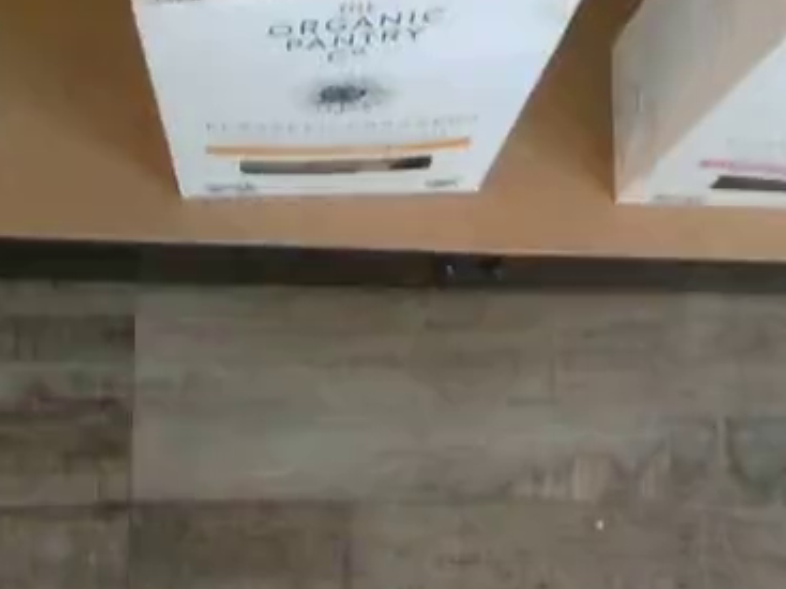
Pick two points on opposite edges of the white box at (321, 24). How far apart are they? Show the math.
Actual size: about 11.9 cm
Edges: (140, 24), (566, 24)
Apparent size = 566 - 140 = 426 px
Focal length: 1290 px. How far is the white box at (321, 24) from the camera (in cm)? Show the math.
Depth = focal length * actual size / apparent size = 1290 * 11.9 / 426 = 36.0 cm
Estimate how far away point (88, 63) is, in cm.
52.0
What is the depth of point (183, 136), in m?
0.438
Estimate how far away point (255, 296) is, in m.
0.582
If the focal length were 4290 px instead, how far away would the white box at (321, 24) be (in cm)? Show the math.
Depth = focal length * actual size / apparent size = 4290 * 11.9 / 426 = 119.8 cm
